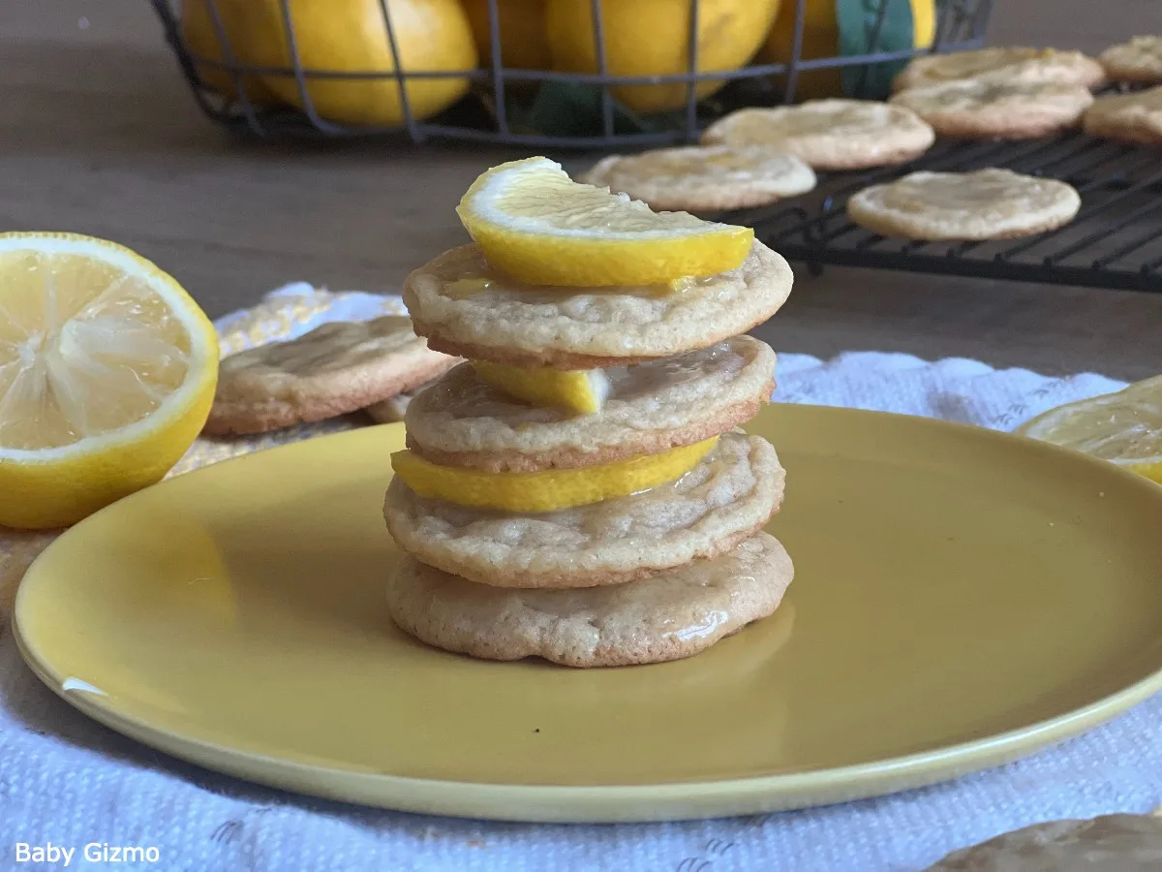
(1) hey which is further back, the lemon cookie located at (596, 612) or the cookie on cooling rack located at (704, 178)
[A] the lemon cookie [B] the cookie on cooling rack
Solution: B
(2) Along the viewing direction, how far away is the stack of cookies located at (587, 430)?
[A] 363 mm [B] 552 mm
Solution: A
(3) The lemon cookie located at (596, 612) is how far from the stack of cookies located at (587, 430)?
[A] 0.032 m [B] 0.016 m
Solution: A
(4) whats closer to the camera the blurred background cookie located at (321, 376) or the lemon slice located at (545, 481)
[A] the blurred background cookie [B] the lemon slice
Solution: B
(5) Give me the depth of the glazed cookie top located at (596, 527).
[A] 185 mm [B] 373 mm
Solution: B
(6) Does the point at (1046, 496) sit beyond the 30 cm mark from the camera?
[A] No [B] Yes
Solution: B
